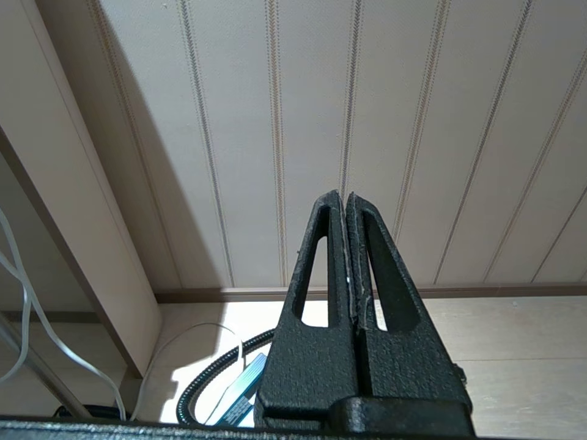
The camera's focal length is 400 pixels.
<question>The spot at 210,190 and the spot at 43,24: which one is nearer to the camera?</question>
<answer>Should be the spot at 43,24.</answer>
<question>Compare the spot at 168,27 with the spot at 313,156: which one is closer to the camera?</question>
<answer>Pretty sure it's the spot at 168,27.</answer>
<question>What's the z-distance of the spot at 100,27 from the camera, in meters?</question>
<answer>It's roughly 0.577 meters from the lens.</answer>
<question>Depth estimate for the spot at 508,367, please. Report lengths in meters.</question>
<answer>It's roughly 0.773 meters from the lens.</answer>
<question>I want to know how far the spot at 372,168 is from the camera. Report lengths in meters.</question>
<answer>Looks like 0.709 meters.</answer>
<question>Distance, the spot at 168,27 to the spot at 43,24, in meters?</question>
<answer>Best guess: 0.177 meters.</answer>
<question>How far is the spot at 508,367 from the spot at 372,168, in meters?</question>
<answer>My estimate is 0.493 meters.</answer>
